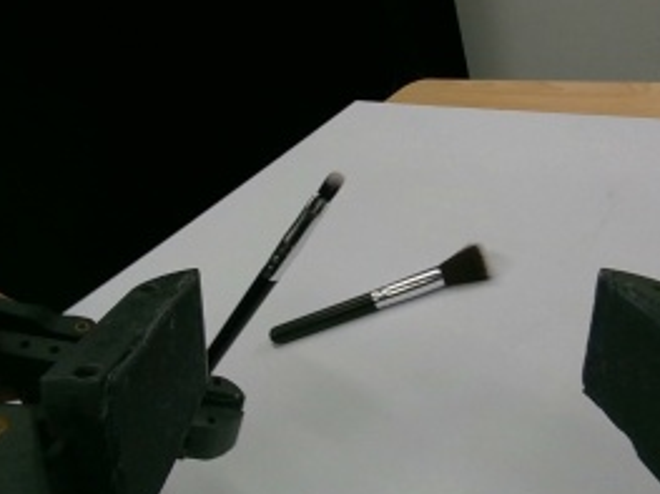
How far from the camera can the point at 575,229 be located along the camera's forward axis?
0.339 meters

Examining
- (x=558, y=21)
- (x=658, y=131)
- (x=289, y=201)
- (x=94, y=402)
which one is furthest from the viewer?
(x=558, y=21)

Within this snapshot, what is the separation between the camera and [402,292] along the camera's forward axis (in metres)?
0.344

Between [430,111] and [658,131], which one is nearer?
[658,131]

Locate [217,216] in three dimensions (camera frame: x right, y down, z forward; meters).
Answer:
(-0.111, -0.029, 0.546)

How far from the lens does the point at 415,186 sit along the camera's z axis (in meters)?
0.452

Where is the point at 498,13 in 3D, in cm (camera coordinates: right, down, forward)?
(48.7, -67.4, 158.3)

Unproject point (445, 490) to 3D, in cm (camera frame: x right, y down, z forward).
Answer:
(5.1, 10.9, 23.6)

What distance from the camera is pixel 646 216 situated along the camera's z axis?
0.324 m

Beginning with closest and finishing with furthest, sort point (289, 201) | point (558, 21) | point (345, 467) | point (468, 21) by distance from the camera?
point (345, 467) → point (289, 201) → point (558, 21) → point (468, 21)

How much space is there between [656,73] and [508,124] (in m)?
1.179

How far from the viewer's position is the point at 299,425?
0.972ft

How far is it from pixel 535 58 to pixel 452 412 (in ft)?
5.106

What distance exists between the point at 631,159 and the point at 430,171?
0.502ft

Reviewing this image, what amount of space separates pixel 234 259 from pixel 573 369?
291mm

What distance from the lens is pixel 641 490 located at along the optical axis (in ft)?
0.674

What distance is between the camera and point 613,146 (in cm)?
39.3

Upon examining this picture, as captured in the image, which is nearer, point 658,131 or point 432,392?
point 432,392

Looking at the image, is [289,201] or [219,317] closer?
[219,317]

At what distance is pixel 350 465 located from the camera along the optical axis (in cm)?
26.4

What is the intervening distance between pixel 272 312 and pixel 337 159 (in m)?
0.215

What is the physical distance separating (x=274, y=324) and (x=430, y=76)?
1.404m

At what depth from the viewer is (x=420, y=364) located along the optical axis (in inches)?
11.77
